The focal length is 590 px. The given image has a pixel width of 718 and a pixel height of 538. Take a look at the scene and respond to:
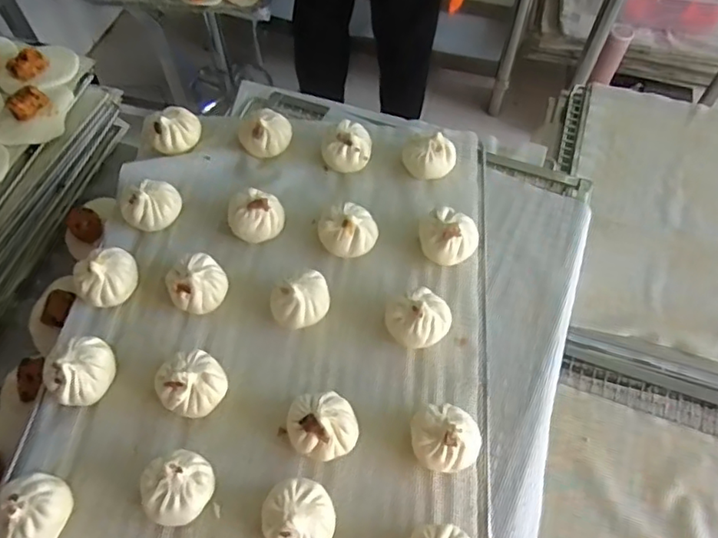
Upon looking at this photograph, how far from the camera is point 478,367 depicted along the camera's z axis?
0.533 meters

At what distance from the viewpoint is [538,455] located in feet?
1.683

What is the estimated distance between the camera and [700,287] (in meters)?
0.668

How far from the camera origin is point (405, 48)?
4.617ft

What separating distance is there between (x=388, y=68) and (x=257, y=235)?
1.019 meters

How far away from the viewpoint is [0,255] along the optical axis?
0.687 meters

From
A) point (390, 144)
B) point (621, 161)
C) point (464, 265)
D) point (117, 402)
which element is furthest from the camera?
point (621, 161)

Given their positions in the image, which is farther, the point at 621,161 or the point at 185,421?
the point at 621,161

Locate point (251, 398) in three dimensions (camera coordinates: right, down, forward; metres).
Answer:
(-0.095, 0.114, 0.519)

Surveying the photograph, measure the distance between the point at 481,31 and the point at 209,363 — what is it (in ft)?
5.049

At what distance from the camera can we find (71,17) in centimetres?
187.8

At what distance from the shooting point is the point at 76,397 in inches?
19.49

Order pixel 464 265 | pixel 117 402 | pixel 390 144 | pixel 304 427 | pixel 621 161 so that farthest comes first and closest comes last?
pixel 621 161 > pixel 390 144 > pixel 464 265 > pixel 117 402 > pixel 304 427

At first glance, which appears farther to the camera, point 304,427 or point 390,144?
point 390,144

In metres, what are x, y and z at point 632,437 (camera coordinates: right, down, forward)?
(0.269, 0.166, 0.581)

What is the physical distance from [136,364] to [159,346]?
25mm

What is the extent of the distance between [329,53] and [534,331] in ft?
3.655

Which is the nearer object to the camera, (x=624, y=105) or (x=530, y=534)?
(x=530, y=534)

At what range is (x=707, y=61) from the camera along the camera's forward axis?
1.692 m

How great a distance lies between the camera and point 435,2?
1.298 metres

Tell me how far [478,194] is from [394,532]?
35.3cm

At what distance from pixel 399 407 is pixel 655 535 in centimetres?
26.7

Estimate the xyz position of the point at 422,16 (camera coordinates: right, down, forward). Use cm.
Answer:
(14.6, -57.8, 133.2)
